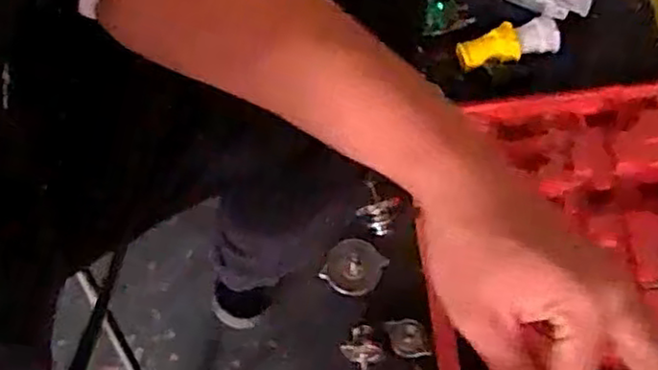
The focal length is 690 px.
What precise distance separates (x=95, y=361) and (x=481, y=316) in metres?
0.66

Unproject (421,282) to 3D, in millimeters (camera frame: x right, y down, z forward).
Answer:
(112, 118, 818)

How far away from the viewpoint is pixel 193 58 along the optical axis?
350 mm

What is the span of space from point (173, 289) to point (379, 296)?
0.838 feet

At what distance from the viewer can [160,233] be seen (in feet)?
2.82

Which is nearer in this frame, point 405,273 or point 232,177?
point 232,177

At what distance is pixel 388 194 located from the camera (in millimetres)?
828

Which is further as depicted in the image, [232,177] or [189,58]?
[232,177]

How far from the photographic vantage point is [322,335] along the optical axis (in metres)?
0.82

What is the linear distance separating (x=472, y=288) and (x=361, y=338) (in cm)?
53.8

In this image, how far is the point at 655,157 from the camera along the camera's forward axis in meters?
0.85

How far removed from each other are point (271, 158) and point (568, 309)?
0.26 m

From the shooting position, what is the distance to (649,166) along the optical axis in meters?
0.85

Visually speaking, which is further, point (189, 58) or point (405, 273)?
point (405, 273)

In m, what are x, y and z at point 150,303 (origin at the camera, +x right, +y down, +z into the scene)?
(-0.220, 0.147, 0.852)

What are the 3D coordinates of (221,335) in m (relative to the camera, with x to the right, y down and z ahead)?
(-0.131, 0.184, 0.838)

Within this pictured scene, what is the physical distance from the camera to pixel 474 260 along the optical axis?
0.29m

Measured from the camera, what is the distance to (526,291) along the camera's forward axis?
275mm

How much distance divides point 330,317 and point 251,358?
0.11m

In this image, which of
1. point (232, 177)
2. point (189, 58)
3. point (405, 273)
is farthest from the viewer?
point (405, 273)

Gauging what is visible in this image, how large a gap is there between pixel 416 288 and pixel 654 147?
35.4 cm

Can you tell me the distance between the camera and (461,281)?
0.960ft

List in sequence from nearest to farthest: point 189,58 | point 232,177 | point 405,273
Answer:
point 189,58, point 232,177, point 405,273
